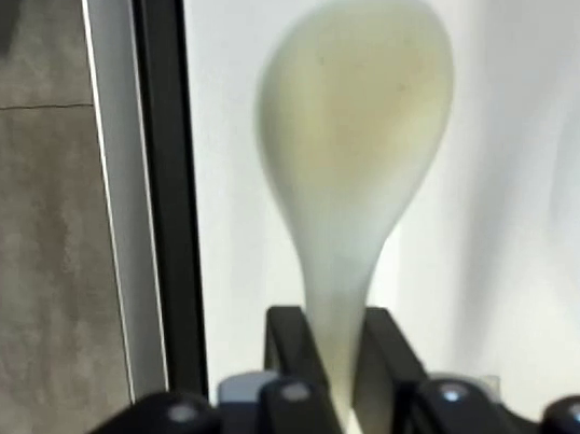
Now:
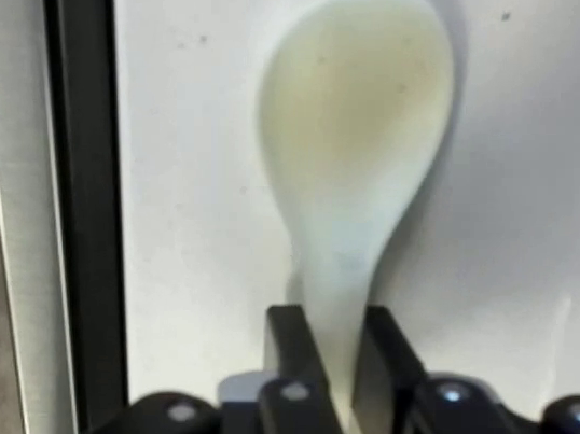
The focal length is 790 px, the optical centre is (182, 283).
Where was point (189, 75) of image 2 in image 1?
[232, 1]
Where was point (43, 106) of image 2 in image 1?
[132, 52]
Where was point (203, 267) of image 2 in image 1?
[248, 139]
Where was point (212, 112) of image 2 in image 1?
[249, 25]
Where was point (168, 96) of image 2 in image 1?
[219, 16]
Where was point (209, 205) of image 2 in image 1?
[250, 92]
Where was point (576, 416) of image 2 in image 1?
on the gripper
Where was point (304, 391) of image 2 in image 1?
on the gripper
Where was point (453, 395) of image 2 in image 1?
on the gripper
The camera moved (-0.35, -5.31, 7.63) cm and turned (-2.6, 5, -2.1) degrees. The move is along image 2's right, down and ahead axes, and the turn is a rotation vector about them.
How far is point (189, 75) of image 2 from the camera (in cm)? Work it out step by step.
In image 1: (232, 1)
Lens distortion: small
Without the rotation = (232, 1) rotated by (2.6, -5, 2.1) degrees = (174, -39)
Disparity in y = -39 - 75 = -114 px
Pixels from centre = -39 - 283 = -322 px
Depth = (focal length × move down - pixels from centre × move ahead) / disparity = (790 × (-5.31) - (-322) × 7.63) / (-114) = (-4194.9 - (-2456.86)) / (-114) = -1738.04 / (-114) = 15.2 cm
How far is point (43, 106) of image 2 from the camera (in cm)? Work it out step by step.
In image 1: (132, 52)
Lens distortion: small
Without the rotation = (132, 52) rotated by (2.6, -5, 2.1) degrees = (70, 7)
Disparity in y = 7 - 106 = -99 px
Pixels from centre = 7 - 283 = -276 px
Depth = (focal length × move down - pixels from centre × move ahead) / disparity = (790 × (-5.31) - (-276) × 7.63) / (-99) = (-4194.9 - (-2105.88)) / (-99) = -2089.02 / (-99) = 21.1 cm
